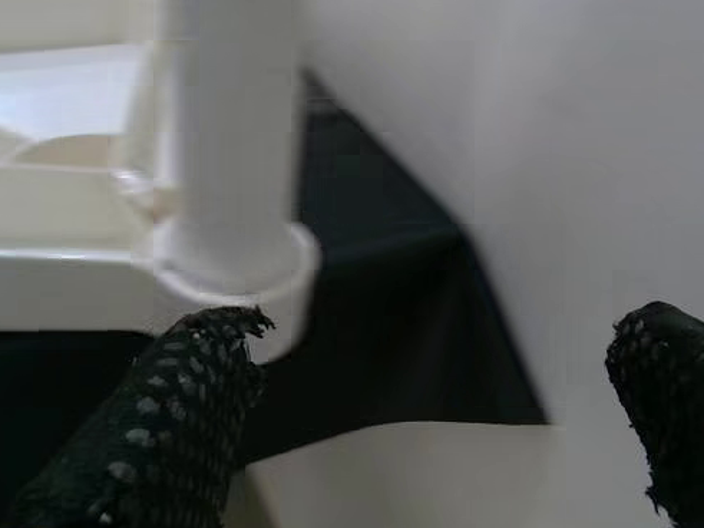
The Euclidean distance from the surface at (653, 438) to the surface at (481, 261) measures 23 centimetres.
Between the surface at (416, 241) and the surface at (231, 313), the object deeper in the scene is the surface at (416, 241).
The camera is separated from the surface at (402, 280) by 28 centimetres.
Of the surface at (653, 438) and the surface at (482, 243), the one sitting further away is the surface at (482, 243).
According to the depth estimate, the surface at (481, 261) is 31 centimetres from the camera.
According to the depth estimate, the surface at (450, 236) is 29 centimetres from the camera.
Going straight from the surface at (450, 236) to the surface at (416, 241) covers 2 centimetres.
